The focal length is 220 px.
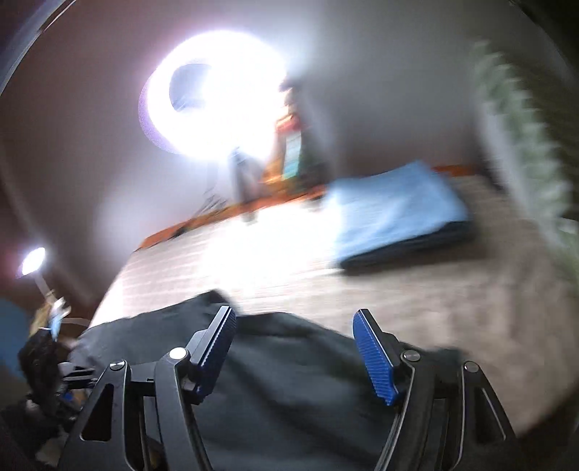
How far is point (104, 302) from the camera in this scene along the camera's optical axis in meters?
0.465

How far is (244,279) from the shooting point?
390mm

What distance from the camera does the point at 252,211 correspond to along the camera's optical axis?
561mm

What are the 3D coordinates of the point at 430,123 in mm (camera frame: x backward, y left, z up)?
(-412, -346, 311)

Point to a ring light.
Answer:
(217, 91)

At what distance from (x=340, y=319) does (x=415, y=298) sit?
0.359 ft

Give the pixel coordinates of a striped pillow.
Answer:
(525,163)

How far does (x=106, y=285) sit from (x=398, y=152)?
1723 mm

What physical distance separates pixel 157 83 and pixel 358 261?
48.5 centimetres

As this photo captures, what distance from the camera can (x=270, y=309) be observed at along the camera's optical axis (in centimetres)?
32.8

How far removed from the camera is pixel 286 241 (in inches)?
17.20

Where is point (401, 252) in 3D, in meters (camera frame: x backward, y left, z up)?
(-0.299, -0.161, -0.006)

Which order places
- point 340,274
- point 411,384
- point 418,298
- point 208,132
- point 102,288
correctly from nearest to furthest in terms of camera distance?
point 411,384
point 418,298
point 340,274
point 208,132
point 102,288

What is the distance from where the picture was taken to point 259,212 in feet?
1.801

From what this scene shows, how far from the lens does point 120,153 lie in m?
0.523

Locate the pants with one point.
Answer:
(290,380)

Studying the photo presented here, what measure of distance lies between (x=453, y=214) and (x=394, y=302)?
0.169 m

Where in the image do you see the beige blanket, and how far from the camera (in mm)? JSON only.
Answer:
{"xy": [452, 308], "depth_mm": 237}

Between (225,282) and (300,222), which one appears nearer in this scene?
(225,282)

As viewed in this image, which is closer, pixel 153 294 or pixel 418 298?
pixel 418 298

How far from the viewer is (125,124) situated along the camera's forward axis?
1.502ft
